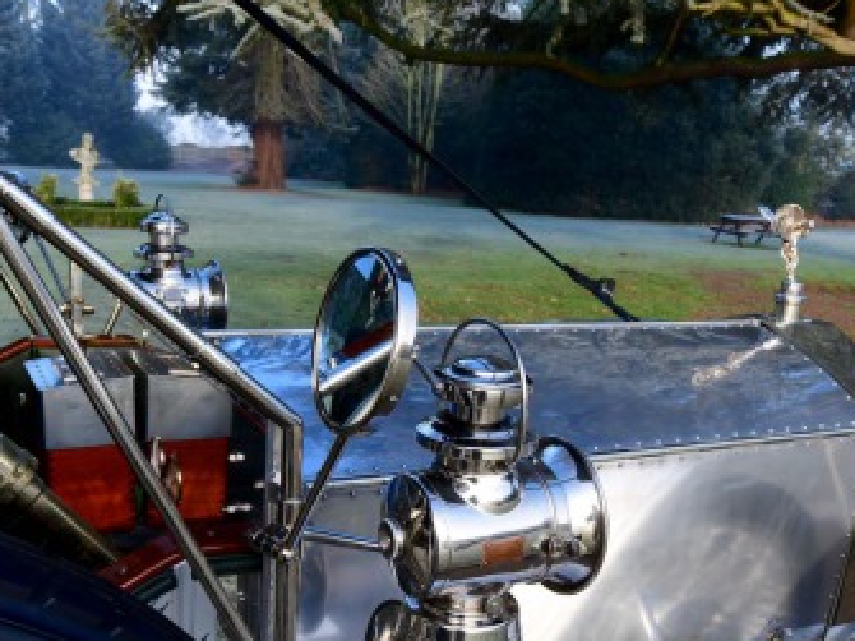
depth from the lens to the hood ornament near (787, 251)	6.1 ft
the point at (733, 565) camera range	5.4 ft
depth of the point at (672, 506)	5.1 ft
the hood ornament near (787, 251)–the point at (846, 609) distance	1.8 ft
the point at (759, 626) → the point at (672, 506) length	1.0 ft
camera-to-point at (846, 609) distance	5.9 ft
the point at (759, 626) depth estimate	5.6 ft
